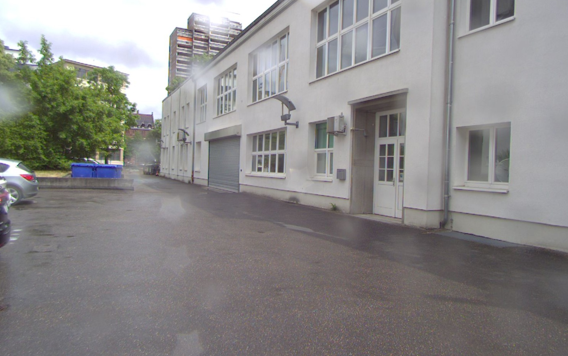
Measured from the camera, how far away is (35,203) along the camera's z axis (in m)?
11.9

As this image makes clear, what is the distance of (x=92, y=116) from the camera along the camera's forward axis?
26566mm

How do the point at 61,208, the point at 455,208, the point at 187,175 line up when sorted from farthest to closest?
the point at 187,175, the point at 61,208, the point at 455,208

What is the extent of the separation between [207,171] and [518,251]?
21.5 meters

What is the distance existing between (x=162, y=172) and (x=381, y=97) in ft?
120

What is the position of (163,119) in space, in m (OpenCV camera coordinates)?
(-14.33, -6.68, 43.88)

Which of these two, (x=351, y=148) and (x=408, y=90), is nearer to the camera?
(x=408, y=90)

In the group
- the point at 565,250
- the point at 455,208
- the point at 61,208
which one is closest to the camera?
the point at 565,250

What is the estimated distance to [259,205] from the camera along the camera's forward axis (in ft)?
45.0

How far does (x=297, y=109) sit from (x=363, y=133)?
3803 millimetres

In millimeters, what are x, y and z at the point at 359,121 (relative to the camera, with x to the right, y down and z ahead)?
(2457, -1765, 12564)

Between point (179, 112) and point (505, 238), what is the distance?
31498mm

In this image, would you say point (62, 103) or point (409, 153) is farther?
point (62, 103)

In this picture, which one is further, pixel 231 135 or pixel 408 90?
pixel 231 135

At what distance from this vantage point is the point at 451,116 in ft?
32.3

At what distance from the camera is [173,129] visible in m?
37.7

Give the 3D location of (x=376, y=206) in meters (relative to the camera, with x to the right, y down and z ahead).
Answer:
(3.00, 0.89, 12.59)

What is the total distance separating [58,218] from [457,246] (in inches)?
387

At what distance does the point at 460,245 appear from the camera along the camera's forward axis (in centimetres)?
956

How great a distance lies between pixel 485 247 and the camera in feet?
29.9

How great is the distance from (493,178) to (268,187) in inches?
410

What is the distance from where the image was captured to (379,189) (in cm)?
1250

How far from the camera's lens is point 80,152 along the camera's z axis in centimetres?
2599
